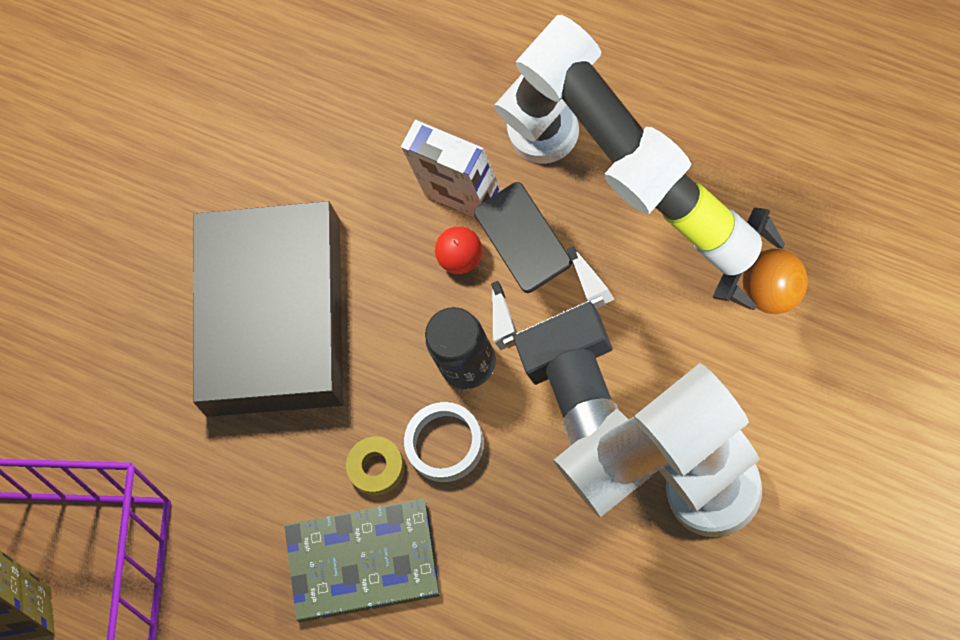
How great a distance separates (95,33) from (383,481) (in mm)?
772

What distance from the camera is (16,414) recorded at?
11.624ft

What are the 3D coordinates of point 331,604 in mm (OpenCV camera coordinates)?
(-184, 352, 3376)

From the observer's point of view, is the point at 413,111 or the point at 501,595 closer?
the point at 501,595

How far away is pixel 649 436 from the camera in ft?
10.115

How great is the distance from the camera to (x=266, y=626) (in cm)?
339.6

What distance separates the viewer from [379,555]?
3386mm

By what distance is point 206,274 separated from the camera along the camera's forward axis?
11.453ft

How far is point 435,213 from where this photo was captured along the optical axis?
3.538 meters

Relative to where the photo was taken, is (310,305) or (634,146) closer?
(634,146)

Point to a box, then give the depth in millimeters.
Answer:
(449, 168), 3370 millimeters

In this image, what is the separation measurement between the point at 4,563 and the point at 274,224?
22.09 inches

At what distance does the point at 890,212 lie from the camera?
11.277 ft

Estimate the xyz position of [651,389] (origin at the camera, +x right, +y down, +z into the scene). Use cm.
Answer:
(21.5, 8.7, 341.4)

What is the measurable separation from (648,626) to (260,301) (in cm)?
64.3

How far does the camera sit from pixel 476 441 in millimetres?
3404

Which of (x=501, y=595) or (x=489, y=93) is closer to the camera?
(x=501, y=595)

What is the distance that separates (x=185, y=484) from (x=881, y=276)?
3.013 feet
